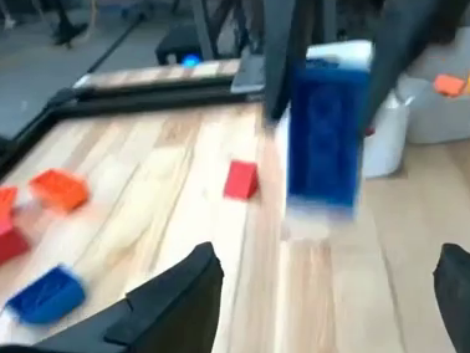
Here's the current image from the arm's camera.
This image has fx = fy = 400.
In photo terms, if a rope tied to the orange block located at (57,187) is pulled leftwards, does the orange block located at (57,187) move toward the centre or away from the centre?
away from the centre
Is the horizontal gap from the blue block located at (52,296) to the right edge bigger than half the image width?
yes
